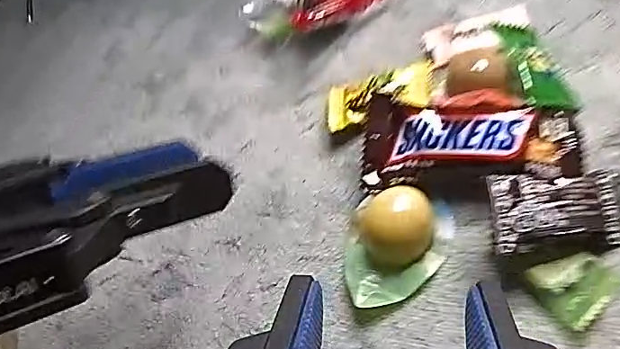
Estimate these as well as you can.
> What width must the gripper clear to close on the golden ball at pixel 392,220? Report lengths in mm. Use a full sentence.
To fit around the golden ball at pixel 392,220, the fingers should spread 29 millimetres.
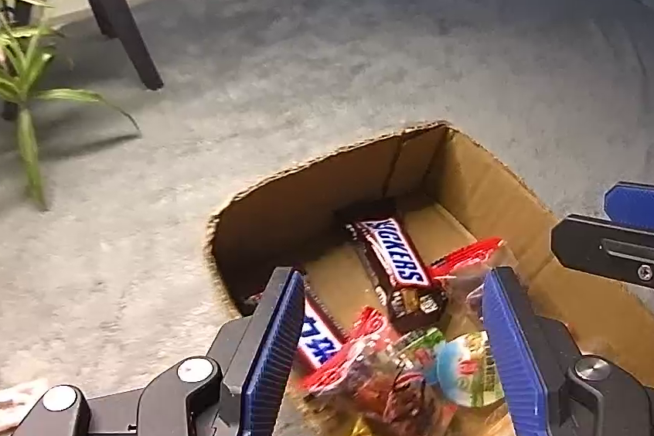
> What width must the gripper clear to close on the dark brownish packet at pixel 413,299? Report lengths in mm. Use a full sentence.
To fit around the dark brownish packet at pixel 413,299, the fingers should spread 30 millimetres.
